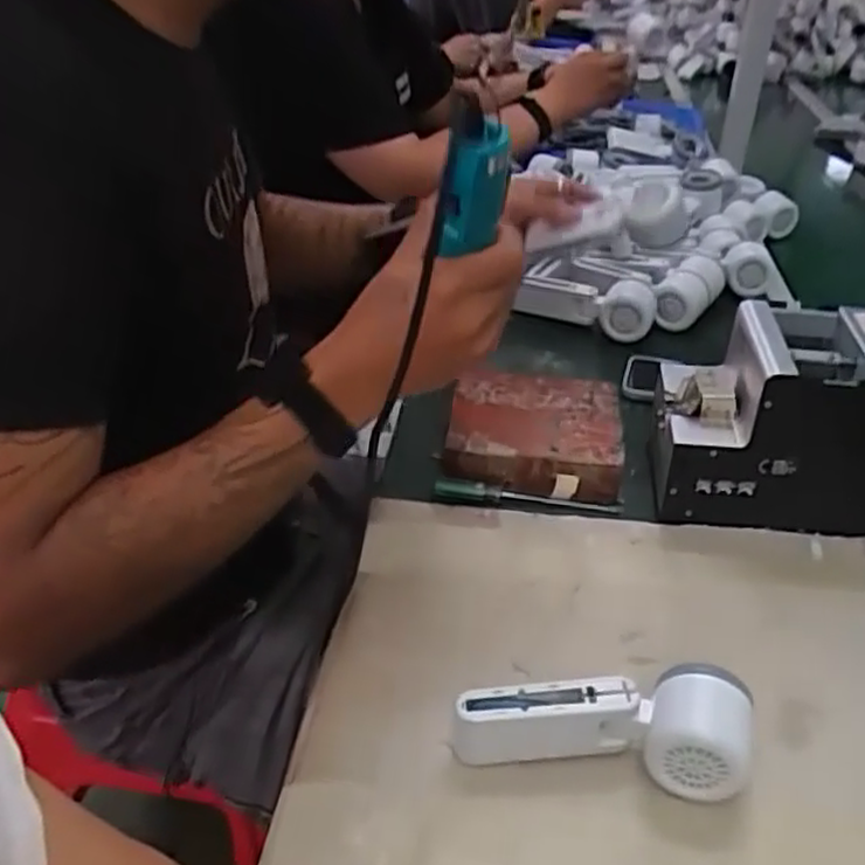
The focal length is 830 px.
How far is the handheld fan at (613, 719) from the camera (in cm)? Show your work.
Opposite edges: (458, 696), (752, 744)
Real span ≈ 17.3 cm
Span in the image = sqrt((752 - 458)^2 + (744 - 696)^2) = 298 px
Depth = focal length * real span / span in the image = 830 * 17.3 / 298 = 48.2 cm
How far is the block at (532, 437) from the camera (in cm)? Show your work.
Opposite edges: (444, 438), (623, 438)
Real span ≈ 15.6 cm
Span in the image = 623 - 444 = 179 px
Depth = focal length * real span / span in the image = 830 * 15.6 / 179 = 72.3 cm
